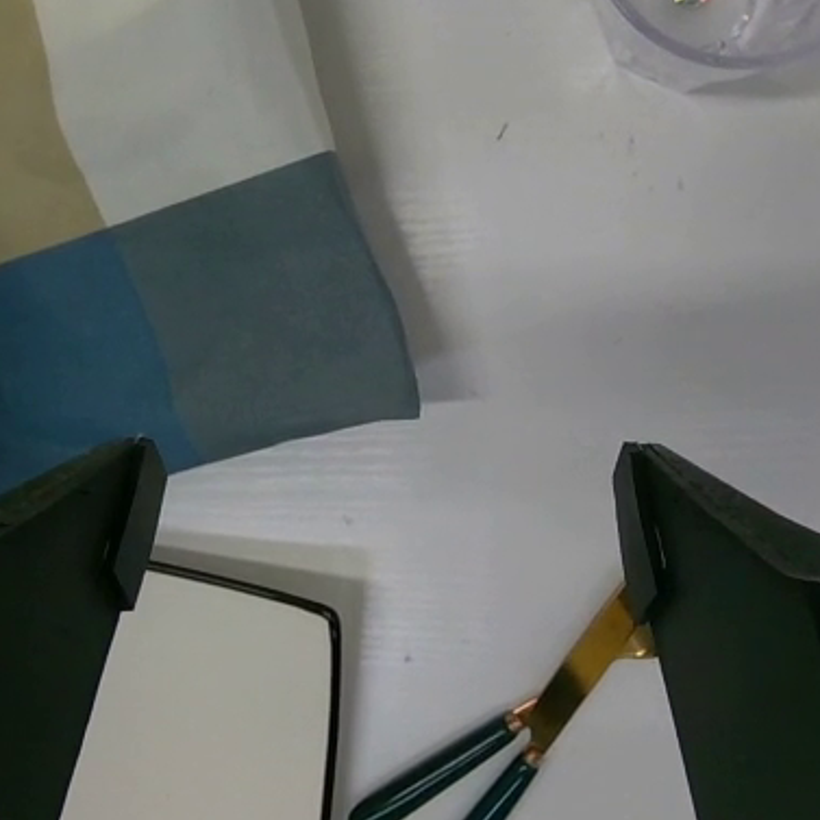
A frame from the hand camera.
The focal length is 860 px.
the depth at the fork handle at (457, 760) in cm? No need to be exact. Spell it out.

Thirty-four centimetres

How far apart sideways are the gripper tips and the fork handle at (457, 760), and in what direction in cm? No need to be exact. Spell it out.

Right by two centimetres

